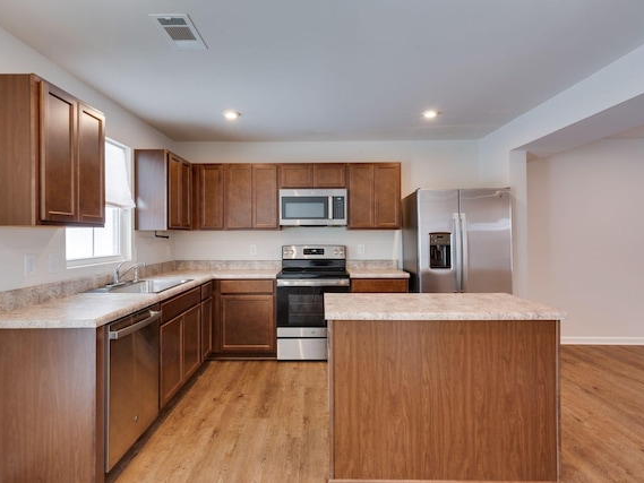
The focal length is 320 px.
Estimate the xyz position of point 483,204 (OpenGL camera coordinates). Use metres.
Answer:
(1.60, 0.37, -3.19)

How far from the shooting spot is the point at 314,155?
13.3 feet

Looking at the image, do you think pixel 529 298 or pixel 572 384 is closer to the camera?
pixel 572 384

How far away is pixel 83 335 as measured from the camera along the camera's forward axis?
1617 millimetres

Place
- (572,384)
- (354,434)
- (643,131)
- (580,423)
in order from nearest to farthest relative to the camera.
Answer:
(354,434)
(580,423)
(572,384)
(643,131)

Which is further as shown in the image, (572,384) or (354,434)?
(572,384)

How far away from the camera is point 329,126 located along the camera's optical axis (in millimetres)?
3430

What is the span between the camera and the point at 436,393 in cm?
169

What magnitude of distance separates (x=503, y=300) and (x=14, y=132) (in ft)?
9.18

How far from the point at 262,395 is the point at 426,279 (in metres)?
1.89

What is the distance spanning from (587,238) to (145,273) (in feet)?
16.6

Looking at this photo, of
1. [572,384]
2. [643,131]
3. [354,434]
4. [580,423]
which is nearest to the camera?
[354,434]

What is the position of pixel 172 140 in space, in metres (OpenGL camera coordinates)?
(-1.85, 1.25, -3.97)

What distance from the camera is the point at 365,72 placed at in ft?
7.54

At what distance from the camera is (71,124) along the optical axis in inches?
72.0

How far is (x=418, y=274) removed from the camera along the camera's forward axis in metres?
3.29

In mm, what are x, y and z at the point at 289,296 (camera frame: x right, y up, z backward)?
(-352, -593, -3430)

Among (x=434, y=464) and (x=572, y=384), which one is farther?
(x=572, y=384)

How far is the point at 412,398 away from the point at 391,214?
240 centimetres

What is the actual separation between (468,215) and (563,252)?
1.69m

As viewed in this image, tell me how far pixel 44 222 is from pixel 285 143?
9.22 ft

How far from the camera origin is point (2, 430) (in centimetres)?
161

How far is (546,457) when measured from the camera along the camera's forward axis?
5.52 ft
